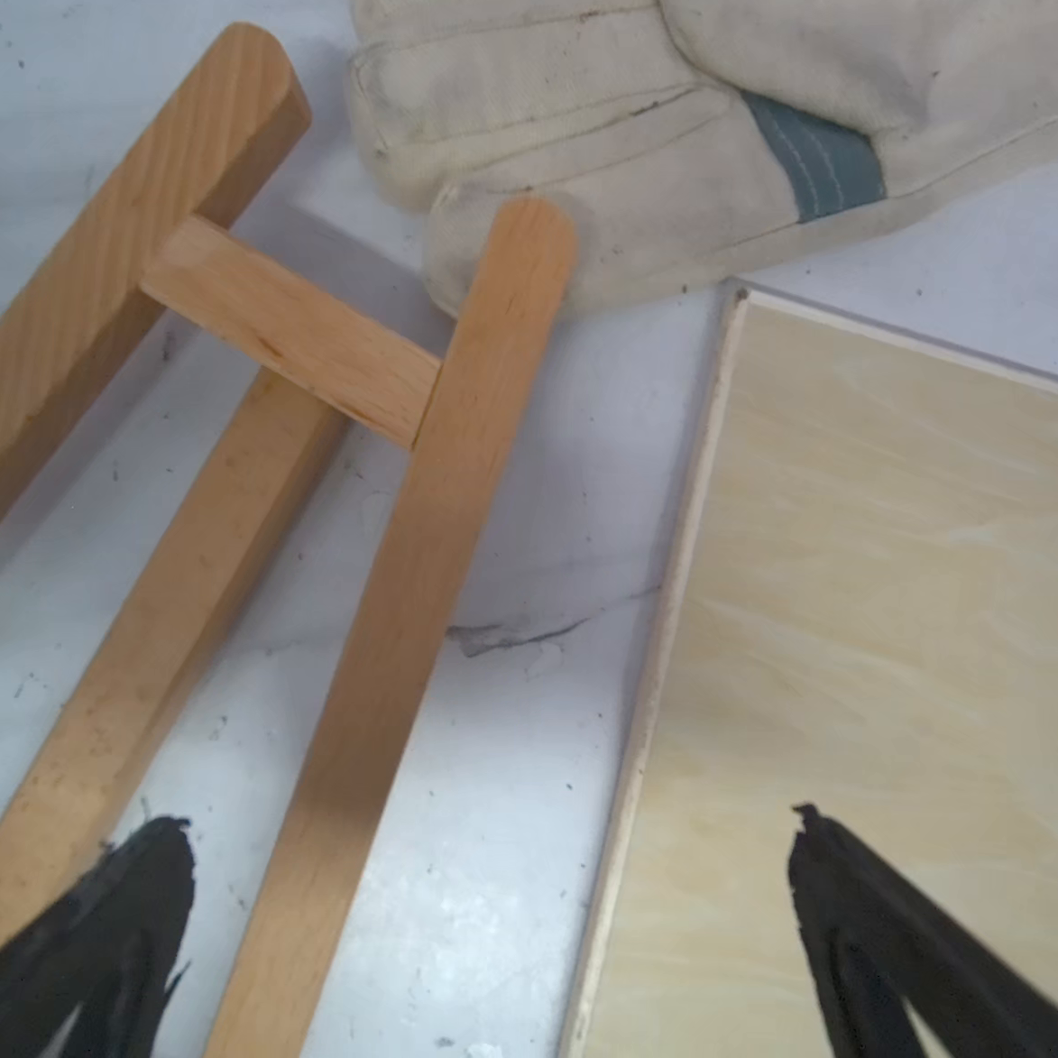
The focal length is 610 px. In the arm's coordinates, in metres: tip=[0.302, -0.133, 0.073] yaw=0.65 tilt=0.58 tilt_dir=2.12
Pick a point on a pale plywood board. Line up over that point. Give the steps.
Pale plywood board: pixel (1024, 612)
Going straight down, the gripper lands at: (489, 753)
Error right in the image ≈ 0.140 m
Error up in the image ≈ 0.030 m
Image right, in the arm's axes = (cos(yaw), sin(yaw)) = (cos(0.65), sin(0.65)) = (0.796, 0.605)
Image up, in the arm's axes = (-sin(yaw), cos(yaw)) = (-0.605, 0.796)
Move = error right * image right + error up * image up = 0.140 * (0.796, 0.605) + 0.030 * (-0.605, 0.796) = (0.093, 0.109) m
Goal = tip + move = (0.302, -0.133) + (0.093, 0.109) = (0.395, -0.024) m
Length of the move = sqrt(0.093^2 + 0.109^2) = 0.143 m
Lined up already (within 0.02 m)? 0.143 >= 0.02, so no
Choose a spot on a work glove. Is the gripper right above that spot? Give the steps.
Work glove: pixel (741, 124)
Going straight down, the gripper lands at: (489, 753)
Error right in the image ≈ 0.063 m
Error up in the image ≈ 0.146 m
Image right, in the arm's axes = (cos(yaw), sin(yaw)) = (cos(0.65), sin(0.65)) = (0.796, 0.605)
Image up, in the arm's axes = (-sin(yaw), cos(yaw)) = (-0.605, 0.796)
Move = error right * image right + error up * image up = 0.063 * (0.796, 0.605) + 0.146 * (-0.605, 0.796) = (-0.038, 0.154) m
Goal = tip + move = (0.302, -0.133) + (-0.038, 0.154) = (0.264, 0.021) m
Length of the move = sqrt((-0.038)^2 + 0.154^2) = 0.159 m
Lined up (within 0.02 m)? 0.159 >= 0.02, so no
